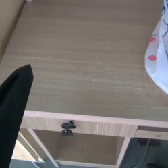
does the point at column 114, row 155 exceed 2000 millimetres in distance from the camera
No.
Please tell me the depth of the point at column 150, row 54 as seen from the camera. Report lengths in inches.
Estimated at 17.9 inches.
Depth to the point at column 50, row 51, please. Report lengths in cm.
Estimated at 51.0 centimetres.
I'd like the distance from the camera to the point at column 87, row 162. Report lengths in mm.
It's roughly 949 millimetres from the lens.
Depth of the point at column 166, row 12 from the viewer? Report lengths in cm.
That's 46.2 centimetres.
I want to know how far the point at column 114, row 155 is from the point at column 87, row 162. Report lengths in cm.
Estimated: 12.0 centimetres.
